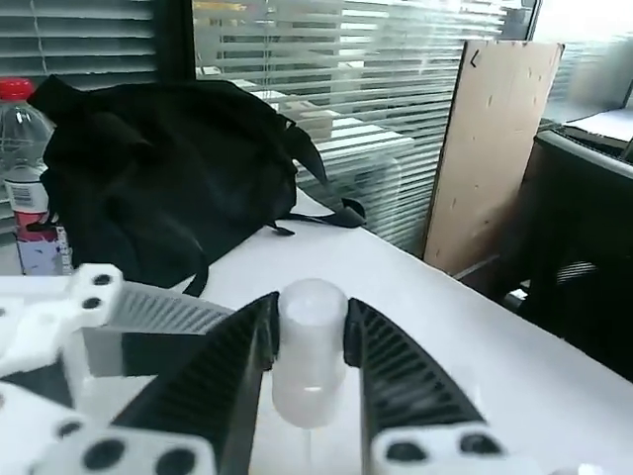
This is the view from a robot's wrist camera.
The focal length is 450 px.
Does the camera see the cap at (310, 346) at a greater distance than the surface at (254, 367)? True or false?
true

